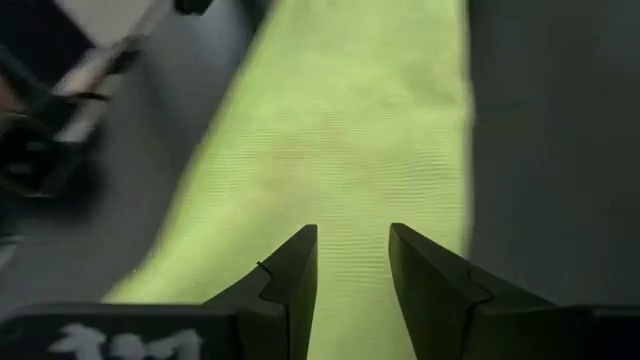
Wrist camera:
The distance from the gripper fingertips to the green towel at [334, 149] is what? Reply in plain English.
About 0.078 meters straight-line.
